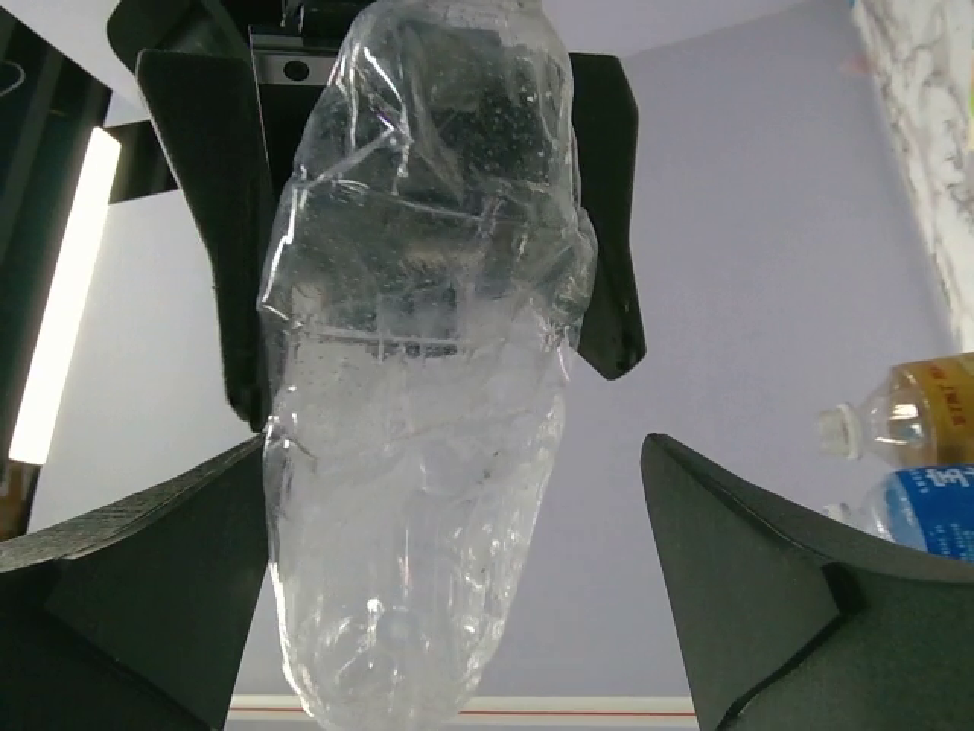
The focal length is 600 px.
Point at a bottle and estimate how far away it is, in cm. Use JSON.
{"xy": [431, 267], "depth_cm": 9.9}
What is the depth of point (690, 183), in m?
0.736
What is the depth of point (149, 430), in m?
0.938
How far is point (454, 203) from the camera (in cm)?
9.7
